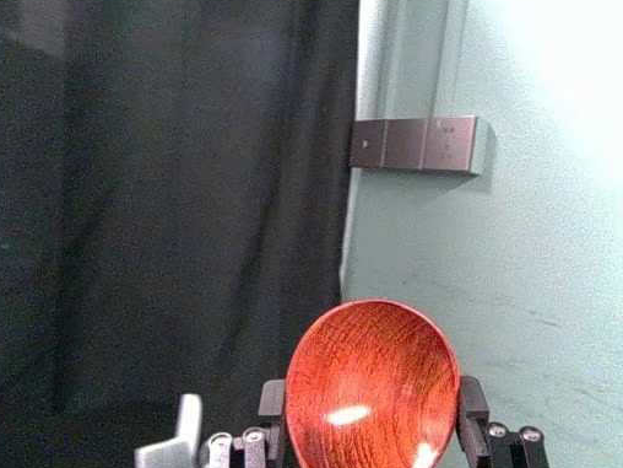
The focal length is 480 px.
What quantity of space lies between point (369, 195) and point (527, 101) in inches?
13.29

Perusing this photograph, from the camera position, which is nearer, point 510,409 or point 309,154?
point 510,409

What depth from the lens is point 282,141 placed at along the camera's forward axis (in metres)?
0.896

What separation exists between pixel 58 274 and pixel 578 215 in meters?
0.761

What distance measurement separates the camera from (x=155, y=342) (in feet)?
2.833

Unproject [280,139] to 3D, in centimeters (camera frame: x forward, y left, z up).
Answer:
(89.2, 5.6, 17.5)

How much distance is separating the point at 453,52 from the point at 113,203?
0.607 metres

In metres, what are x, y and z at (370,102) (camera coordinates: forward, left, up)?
(0.899, -0.113, 0.248)

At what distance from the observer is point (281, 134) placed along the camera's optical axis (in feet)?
2.922

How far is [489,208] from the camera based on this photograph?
73.2 centimetres

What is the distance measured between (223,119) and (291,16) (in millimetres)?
225

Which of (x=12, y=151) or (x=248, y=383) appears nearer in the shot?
(x=12, y=151)

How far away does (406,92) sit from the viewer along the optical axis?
2.793 ft

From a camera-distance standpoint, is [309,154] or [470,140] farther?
[309,154]

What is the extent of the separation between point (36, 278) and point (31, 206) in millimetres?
107

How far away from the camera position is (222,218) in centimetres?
87.4

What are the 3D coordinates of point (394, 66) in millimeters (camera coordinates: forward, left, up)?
(872, -153, 308)

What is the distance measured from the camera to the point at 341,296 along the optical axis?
96.8 centimetres

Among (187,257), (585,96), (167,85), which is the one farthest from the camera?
(187,257)

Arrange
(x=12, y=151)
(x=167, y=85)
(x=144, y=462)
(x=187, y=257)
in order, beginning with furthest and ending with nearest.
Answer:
(x=187, y=257) → (x=167, y=85) → (x=12, y=151) → (x=144, y=462)

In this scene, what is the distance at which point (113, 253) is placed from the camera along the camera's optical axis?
2.622 feet

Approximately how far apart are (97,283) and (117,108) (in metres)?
0.279

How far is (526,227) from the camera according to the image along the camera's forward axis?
2.253 feet
